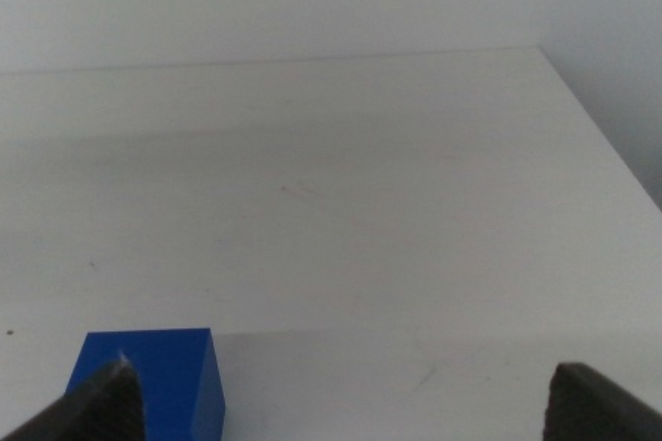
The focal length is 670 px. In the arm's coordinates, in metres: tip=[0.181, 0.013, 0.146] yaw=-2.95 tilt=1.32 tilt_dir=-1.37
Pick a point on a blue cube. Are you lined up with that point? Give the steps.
Blue cube: at (156, 404)
Going straight down, the gripper lands: below the image
Error right in the image ~ -0.066 m
Error up in the image ~ 0.088 m
Image right, in the arm's axes = (cos(yaw), sin(yaw)) = (cos(-2.95), sin(-2.95)) = (-0.982, -0.190)
Image up, in the arm's axes = (-sin(yaw), cos(yaw)) = (0.190, -0.982)
Move = error right * image right + error up * image up = -0.066 * (-0.982, -0.190) + 0.088 * (0.190, -0.982) = (0.082, -0.074) m
New position = tip + move = (0.181, 0.013) + (0.082, -0.074) = (0.263, -0.061) m
Length of the move = sqrt(0.082**2 + (-0.074)**2) = 0.110 m
Lined up (within 0.02 m)? 0.110 >= 0.02, so no
